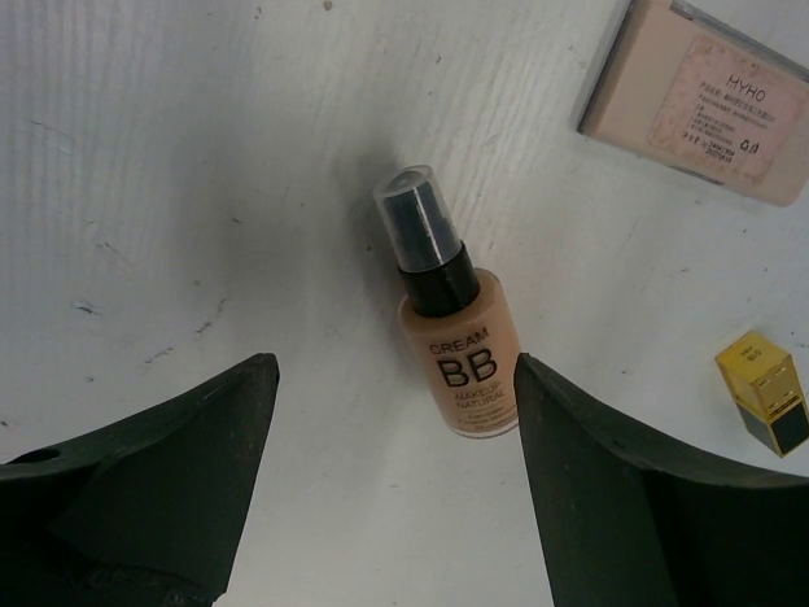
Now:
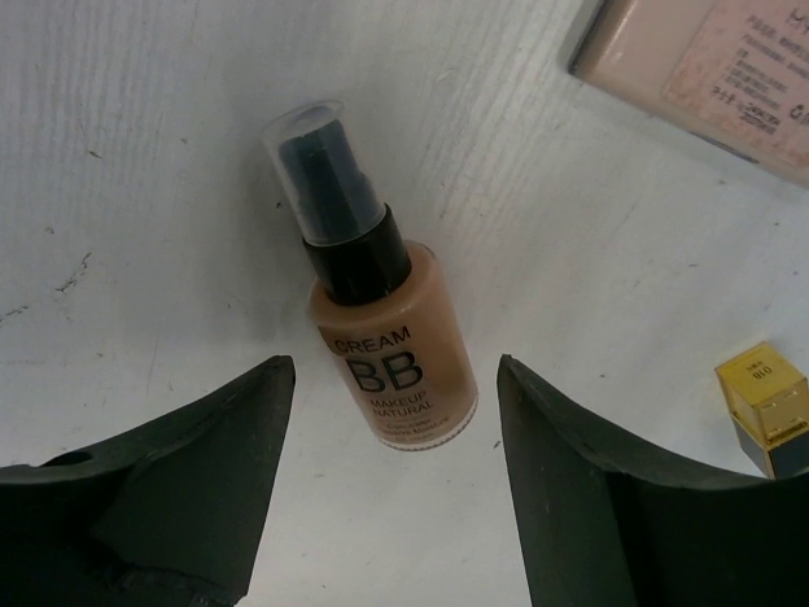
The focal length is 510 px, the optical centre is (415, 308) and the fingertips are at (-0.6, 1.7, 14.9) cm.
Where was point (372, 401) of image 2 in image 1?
[457, 395]
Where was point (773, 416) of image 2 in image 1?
[769, 392]
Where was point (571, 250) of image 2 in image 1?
[589, 266]
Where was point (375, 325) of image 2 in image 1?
[459, 330]
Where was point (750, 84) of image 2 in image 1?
[708, 129]
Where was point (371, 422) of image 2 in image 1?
[452, 416]
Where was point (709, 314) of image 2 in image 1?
[703, 310]
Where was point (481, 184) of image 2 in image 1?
[519, 220]
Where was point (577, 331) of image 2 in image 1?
[600, 333]
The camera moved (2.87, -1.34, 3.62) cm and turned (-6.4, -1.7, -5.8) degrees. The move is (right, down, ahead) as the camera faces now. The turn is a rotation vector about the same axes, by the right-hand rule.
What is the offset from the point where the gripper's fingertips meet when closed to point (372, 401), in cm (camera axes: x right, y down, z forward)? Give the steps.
In image 1: (457, 395)
Lens distortion: small
With the camera's turn undone = (457, 395) rotated by (6.4, 1.7, 5.8) degrees = (466, 342)
Disparity in x = 466 - 372 = 94 px
Pixels from centre = 466 - 415 = 51 px
Depth = (focal length * move right - pixels from centre * move ahead) / disparity = (510 * 2.87 - 51 * 3.62) / 94 = (1463.7 - 184.62) / 94 = 1279.08 / 94 = 13.6 cm
Right of the camera = (x - centre x) * depth / focal length = (372 - 415) * 13.6 / 510 = -1.1 cm
Down from the camera = (y - centre y) * depth / focal length = (401 - 308) * 13.6 / 510 = 2.5 cm
Offset = (right, down, depth) - fingertips = (-1.1, 2.5, 13.6) - (-0.6, 1.7, 14.9) = (-0.5, 0.8, -1.3) cm
Between the fingers? yes
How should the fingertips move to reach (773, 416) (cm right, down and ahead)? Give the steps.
In image 1: (769, 392)
Lens distortion: small
With the camera's turn undone = (769, 392) rotated by (6.4, 1.7, 5.8) degrees = (778, 372)
Disparity in y = 372 - 416 = -44 px
Pixels from centre = 372 - 308 = 64 px
Depth = (focal length * move down - pixels from centre * move ahead) / disparity = (510 * (-1.34) - 64 * 3.62) / (-44) = (-683.4 - 231.68) / (-44) = -915.08 / (-44) = 20.8 cm
Right of the camera: about 14.8 cm
Down from the camera: about 4.5 cm
Offset = (right, down, depth) - fingertips = (14.8, 4.5, 20.8) - (-0.6, 1.7, 14.9) = (15.4, 2.8, 5.9) cm
Between the fingers? no
